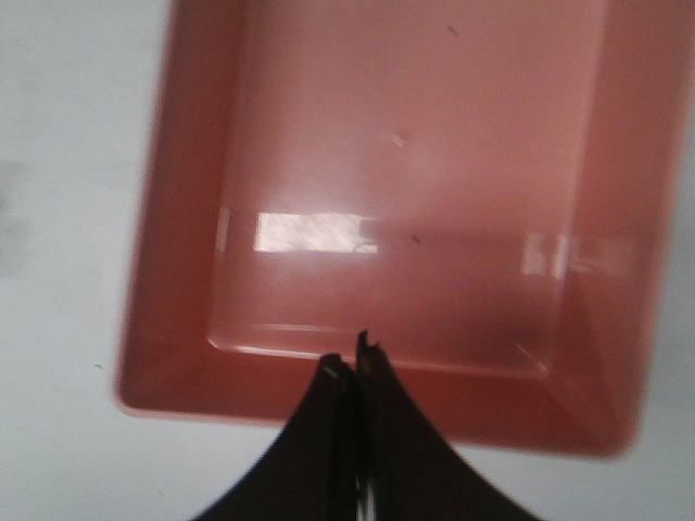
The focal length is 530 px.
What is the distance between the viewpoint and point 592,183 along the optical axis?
31.2cm

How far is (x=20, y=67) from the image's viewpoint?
354mm

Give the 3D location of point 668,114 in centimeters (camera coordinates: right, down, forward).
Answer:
(14.7, -6.0, 24.4)

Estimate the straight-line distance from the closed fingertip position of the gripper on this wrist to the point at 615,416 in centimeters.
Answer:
18.2

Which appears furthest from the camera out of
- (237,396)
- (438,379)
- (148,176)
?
(438,379)

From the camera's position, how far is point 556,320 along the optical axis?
13.08 inches

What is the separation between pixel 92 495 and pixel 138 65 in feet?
0.943

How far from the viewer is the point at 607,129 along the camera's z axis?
302mm

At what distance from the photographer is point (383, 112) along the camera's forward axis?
33.6cm

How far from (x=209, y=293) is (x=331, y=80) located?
0.155 m

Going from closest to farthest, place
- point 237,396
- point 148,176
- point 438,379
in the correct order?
1. point 148,176
2. point 237,396
3. point 438,379

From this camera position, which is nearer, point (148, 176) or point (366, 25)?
point (148, 176)

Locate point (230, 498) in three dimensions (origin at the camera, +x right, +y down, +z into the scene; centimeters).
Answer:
(-1.4, 3.1, 6.7)

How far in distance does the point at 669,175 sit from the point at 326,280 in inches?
7.59

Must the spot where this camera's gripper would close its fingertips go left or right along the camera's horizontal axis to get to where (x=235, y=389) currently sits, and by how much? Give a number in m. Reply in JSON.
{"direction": "left", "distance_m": 0.061}

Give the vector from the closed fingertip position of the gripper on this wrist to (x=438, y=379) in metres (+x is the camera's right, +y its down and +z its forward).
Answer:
(0.054, 0.047, 0.206)

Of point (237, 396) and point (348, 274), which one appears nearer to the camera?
point (237, 396)

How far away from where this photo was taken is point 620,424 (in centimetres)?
24.1

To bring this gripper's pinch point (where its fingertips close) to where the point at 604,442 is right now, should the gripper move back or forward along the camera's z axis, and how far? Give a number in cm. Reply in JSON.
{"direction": "forward", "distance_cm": 12.4}

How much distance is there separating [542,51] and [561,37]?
1.4 centimetres

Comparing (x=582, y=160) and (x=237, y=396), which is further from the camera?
(x=582, y=160)

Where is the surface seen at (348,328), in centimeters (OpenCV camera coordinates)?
(0.3, 5.1, 34.1)

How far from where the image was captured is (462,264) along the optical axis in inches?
13.25

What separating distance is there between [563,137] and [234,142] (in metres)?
0.205

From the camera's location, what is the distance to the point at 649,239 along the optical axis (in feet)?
0.801

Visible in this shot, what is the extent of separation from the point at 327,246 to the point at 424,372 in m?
0.099

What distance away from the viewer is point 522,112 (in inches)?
13.01
